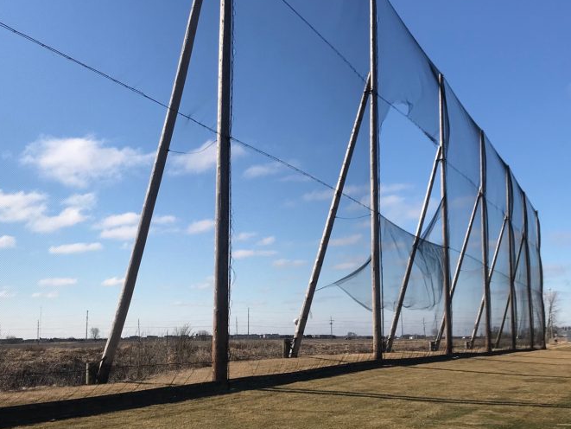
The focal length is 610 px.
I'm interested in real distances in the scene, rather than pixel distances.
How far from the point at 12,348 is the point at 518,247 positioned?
126 feet

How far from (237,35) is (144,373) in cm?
741

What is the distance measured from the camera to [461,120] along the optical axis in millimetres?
27269

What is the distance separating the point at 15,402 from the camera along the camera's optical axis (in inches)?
250

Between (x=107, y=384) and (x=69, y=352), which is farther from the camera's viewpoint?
(x=69, y=352)

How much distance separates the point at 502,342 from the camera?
34.4 m

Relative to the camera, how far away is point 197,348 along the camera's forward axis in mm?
25107

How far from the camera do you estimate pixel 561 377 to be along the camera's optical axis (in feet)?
42.4

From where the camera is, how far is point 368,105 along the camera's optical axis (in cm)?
1685

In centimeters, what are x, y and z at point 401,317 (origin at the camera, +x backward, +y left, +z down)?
(-1904, -360, 322)

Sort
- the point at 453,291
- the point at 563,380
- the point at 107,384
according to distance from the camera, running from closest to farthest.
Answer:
1. the point at 107,384
2. the point at 563,380
3. the point at 453,291

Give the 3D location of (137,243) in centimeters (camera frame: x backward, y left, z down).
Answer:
(-943, 227, 45)

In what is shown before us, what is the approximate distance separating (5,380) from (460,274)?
18.6 metres

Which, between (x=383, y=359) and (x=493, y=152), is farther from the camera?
(x=493, y=152)

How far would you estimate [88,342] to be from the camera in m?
74.6

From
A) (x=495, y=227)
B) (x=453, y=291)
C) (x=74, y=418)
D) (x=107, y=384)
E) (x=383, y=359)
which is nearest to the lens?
(x=74, y=418)

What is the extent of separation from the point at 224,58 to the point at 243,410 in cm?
595

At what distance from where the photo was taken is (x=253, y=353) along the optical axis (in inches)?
858

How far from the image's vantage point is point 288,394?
8.53 metres

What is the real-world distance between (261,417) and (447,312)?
17.0 m

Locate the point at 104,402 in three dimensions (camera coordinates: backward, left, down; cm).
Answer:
(-697, 207, 216)

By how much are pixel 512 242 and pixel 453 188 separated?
13211mm

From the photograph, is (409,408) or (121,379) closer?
(409,408)
